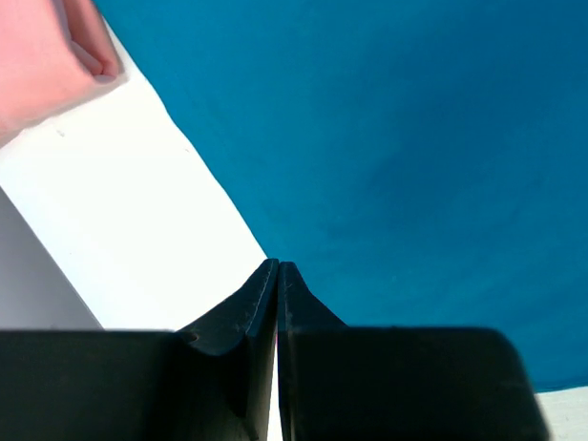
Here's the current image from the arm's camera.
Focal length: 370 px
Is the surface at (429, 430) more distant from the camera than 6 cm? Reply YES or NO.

NO

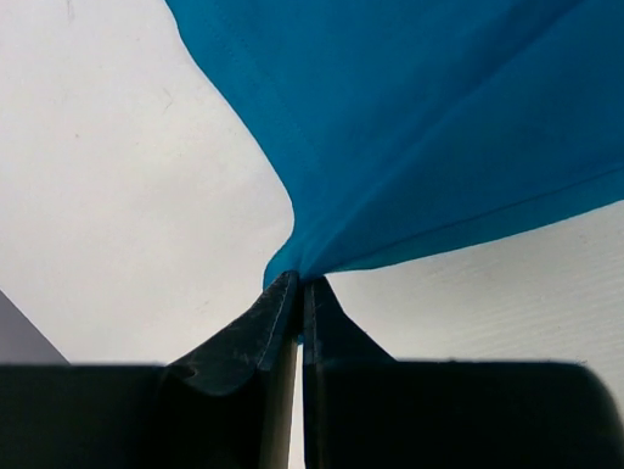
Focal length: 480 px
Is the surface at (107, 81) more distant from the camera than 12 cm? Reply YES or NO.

YES

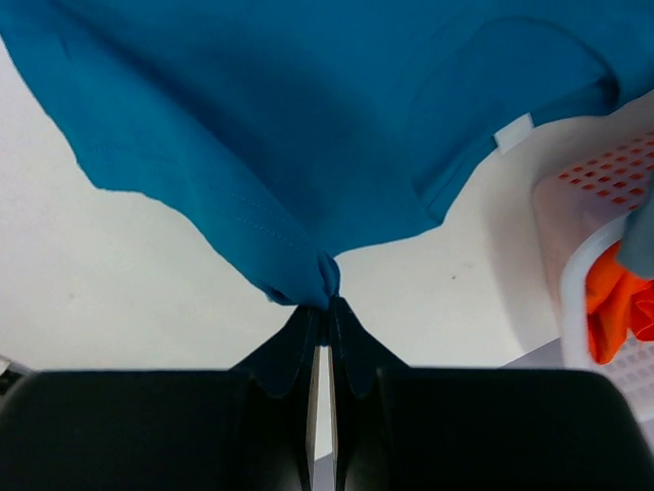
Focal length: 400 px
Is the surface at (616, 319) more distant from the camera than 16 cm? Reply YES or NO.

YES

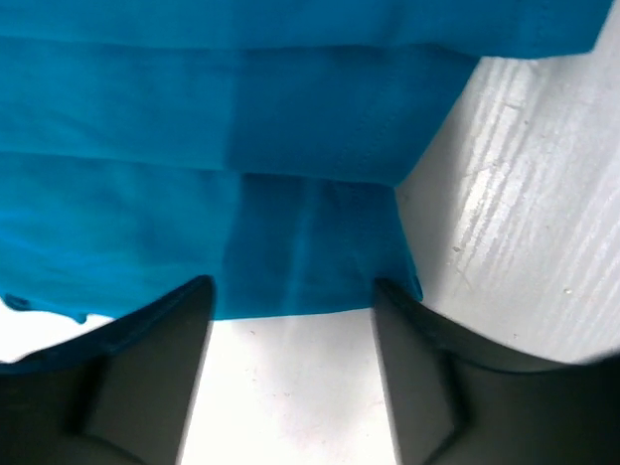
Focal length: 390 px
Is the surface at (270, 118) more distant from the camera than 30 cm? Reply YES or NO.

NO

